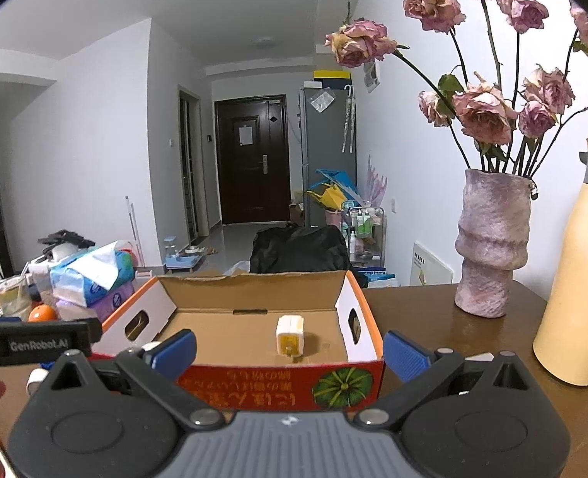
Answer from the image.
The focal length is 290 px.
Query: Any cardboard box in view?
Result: Yes.
